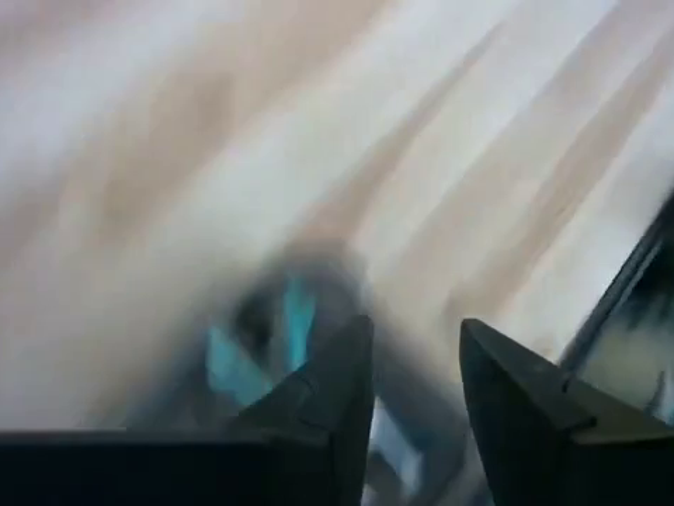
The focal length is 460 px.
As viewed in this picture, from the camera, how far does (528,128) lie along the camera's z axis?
0.308m

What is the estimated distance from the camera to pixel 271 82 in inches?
9.17

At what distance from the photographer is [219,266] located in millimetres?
234

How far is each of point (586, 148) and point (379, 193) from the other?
0.610 feet

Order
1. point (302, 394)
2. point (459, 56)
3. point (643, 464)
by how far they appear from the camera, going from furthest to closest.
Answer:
point (459, 56)
point (302, 394)
point (643, 464)

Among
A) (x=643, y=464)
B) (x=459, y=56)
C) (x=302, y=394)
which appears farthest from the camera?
(x=459, y=56)

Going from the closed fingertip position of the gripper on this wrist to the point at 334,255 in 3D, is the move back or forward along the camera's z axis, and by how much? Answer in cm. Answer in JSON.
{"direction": "forward", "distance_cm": 15.2}

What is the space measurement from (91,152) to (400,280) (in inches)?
6.87

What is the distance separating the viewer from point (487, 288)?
1.023 ft

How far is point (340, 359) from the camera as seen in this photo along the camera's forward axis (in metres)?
0.078

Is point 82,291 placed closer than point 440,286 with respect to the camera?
Yes

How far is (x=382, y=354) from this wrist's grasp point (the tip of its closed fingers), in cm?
17.7

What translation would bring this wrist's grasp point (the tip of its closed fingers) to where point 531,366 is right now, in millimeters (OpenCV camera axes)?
(13, -1, -34)

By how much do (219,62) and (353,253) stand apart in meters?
0.120

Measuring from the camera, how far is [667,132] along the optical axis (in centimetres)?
37.5

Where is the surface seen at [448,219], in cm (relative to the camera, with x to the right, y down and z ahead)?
(7.3, -2.1, 29.0)

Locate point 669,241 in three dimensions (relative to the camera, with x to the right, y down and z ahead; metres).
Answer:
(0.298, -0.011, 0.381)

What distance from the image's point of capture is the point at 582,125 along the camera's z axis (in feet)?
1.081

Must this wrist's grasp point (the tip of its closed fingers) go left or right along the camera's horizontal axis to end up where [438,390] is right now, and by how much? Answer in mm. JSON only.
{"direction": "right", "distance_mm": 50}

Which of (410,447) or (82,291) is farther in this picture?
(410,447)

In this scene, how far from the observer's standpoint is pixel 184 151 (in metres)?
0.221

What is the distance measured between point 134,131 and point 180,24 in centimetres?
5.3

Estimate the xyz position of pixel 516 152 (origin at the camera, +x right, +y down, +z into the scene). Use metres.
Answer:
(0.125, -0.070, 0.306)

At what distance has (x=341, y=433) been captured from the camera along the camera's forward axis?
6.0cm

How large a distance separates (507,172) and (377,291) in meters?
0.126

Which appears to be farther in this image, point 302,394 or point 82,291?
point 82,291

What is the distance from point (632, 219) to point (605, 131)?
0.084m
